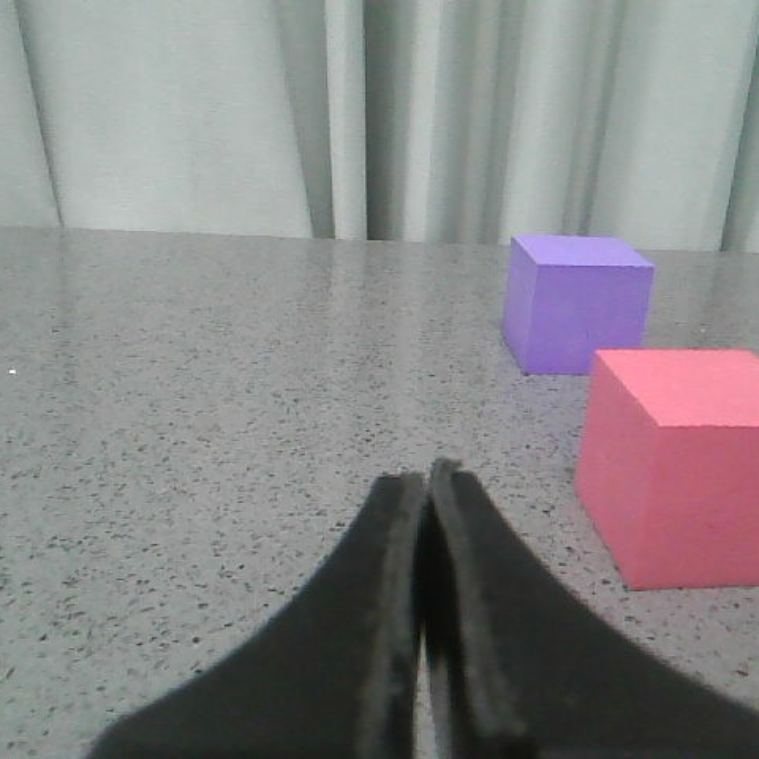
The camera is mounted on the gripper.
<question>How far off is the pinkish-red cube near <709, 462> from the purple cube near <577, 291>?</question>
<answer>About 16.6 centimeters.</answer>
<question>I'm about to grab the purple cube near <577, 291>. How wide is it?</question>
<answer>Maybe 7.9 centimeters.</answer>
